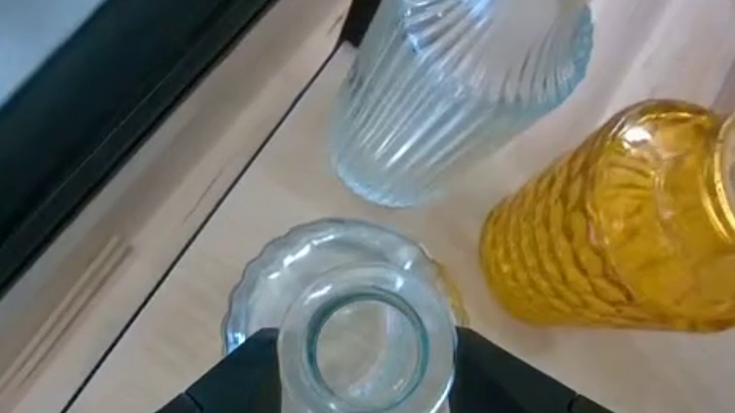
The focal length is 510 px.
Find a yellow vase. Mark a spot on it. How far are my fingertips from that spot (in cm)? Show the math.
Where the fingertips would meet: pixel (371, 355), depth ~ 11.0 cm
Yellow vase: pixel (648, 238), depth ~ 13.7 cm
Forward = object depth - fingertip depth = 13.7 - 11.0 = 2.7 cm
Right of the fingertips ~ 7.7 cm
Down from the fingertips ~ -2.6 cm
Distance = sqrt(forward**2 + right**2 + down**2) = sqrt(2.7**2 + 7.7**2 + (-2.6)**2) = 8.6 cm
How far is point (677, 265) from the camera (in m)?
0.136
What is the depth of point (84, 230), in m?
0.225
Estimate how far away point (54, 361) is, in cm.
21.5
